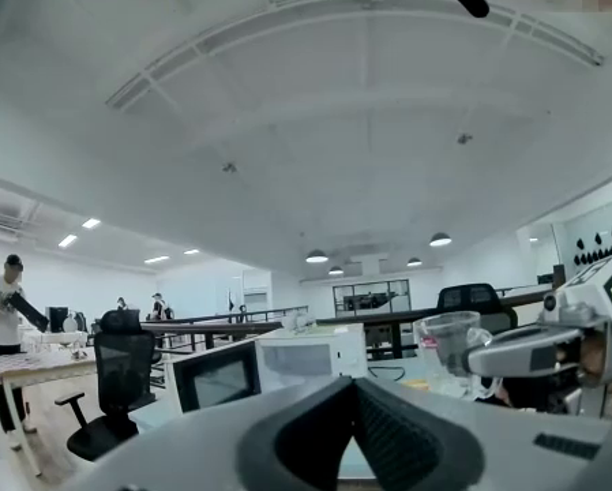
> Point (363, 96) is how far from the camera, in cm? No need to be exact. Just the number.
233
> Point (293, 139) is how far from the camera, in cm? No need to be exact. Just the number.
312
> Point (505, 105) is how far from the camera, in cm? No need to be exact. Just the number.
181
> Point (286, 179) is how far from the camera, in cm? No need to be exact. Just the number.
404
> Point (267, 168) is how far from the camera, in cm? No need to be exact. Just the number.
372
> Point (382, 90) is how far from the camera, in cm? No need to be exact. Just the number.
221
